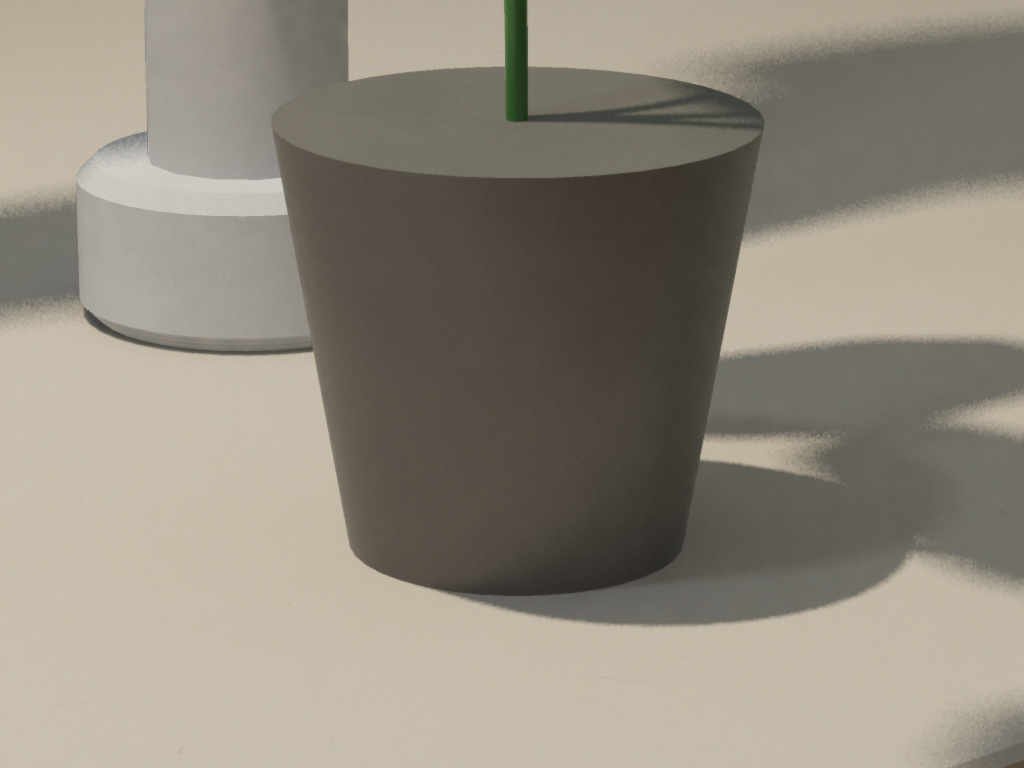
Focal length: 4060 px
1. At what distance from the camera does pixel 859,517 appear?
approx. 768 mm
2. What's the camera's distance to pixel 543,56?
approx. 1163 mm
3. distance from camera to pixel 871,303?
approx. 913 mm
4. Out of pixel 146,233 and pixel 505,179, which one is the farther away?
pixel 146,233
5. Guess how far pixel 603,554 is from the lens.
approx. 727 mm
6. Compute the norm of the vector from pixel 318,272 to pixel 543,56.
approx. 451 mm
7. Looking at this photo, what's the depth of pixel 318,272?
approx. 720 mm
